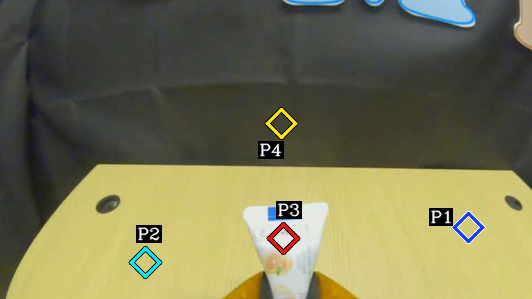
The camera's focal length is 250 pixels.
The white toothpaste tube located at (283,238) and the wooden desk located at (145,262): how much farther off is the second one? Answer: About 0.187 meters.
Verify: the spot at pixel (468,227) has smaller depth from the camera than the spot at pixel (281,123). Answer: Yes.
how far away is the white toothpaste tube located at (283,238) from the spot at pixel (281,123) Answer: About 0.451 meters.
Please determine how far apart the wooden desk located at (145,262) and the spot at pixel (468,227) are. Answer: About 0.579 meters.
